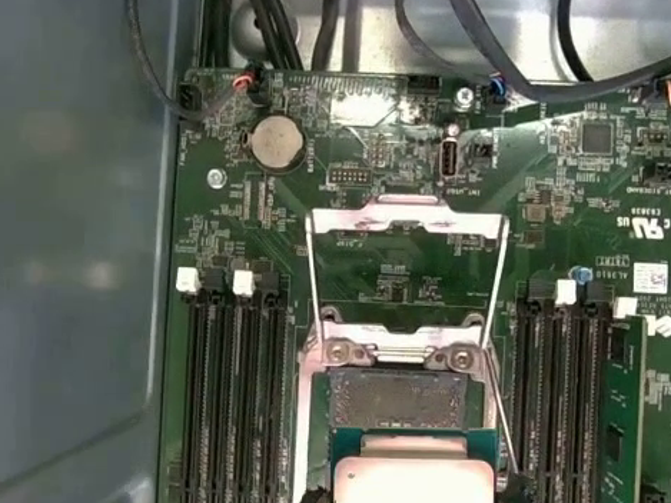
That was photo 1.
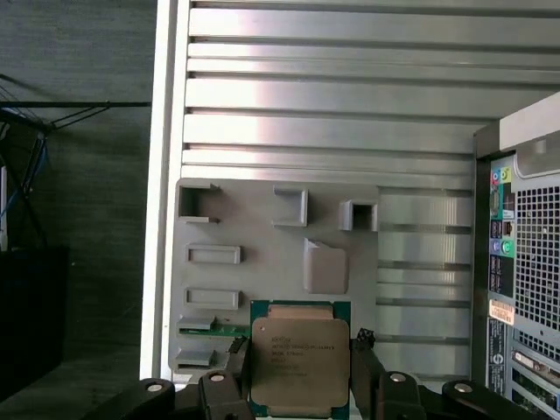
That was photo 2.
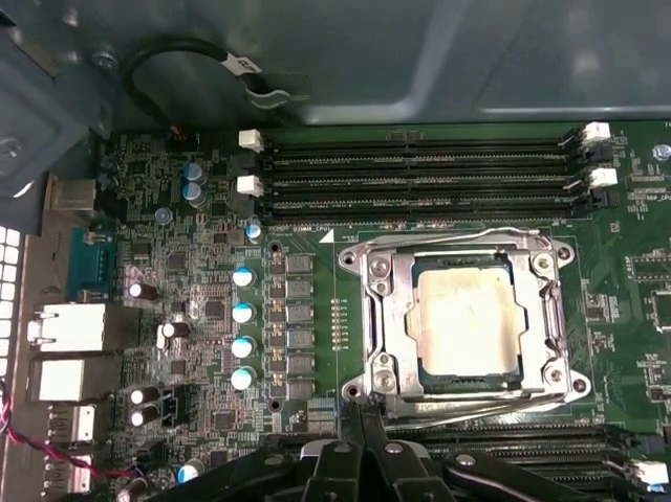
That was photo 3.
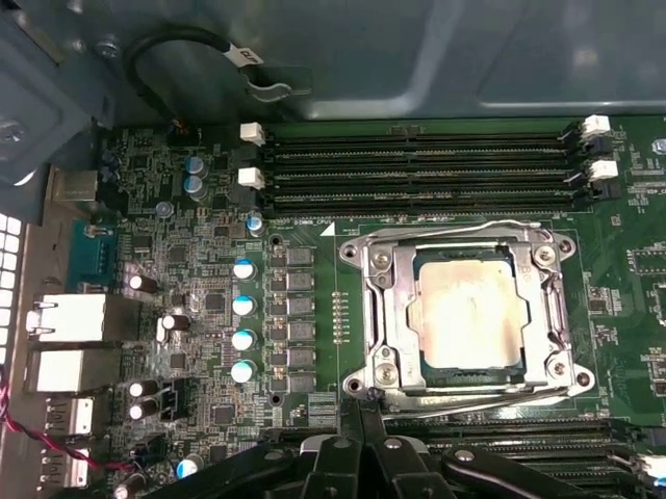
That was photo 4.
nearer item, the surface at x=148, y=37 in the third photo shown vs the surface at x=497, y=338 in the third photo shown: the surface at x=148, y=37 in the third photo shown
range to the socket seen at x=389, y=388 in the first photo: 21.2 cm
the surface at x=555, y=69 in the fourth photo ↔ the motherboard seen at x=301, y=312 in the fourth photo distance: 13.9 cm
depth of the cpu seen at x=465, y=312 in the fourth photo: 16.6 cm
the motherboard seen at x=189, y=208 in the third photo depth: 18.5 cm
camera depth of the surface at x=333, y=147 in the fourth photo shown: 18.5 cm
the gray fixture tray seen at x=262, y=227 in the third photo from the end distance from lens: 36.5 cm
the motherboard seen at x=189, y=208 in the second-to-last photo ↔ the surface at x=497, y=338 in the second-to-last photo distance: 14.2 cm
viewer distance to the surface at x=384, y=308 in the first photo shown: 21.8 cm
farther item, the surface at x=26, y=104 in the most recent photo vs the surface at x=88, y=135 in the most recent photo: the surface at x=88, y=135 in the most recent photo
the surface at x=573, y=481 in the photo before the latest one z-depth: 16.1 cm
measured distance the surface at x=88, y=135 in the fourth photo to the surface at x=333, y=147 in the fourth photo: 10.8 cm
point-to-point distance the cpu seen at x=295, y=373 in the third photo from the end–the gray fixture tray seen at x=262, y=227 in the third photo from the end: 22.3 cm
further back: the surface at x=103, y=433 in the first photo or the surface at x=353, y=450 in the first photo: the surface at x=103, y=433 in the first photo
